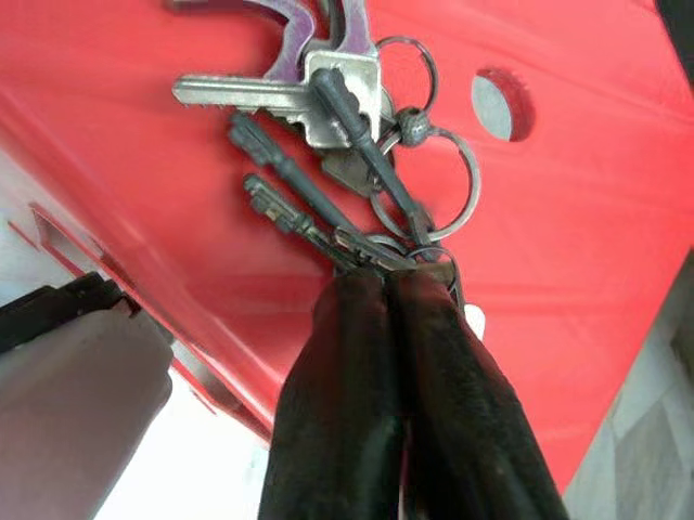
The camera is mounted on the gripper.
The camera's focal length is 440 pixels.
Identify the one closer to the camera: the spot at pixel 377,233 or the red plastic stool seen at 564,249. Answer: The spot at pixel 377,233.
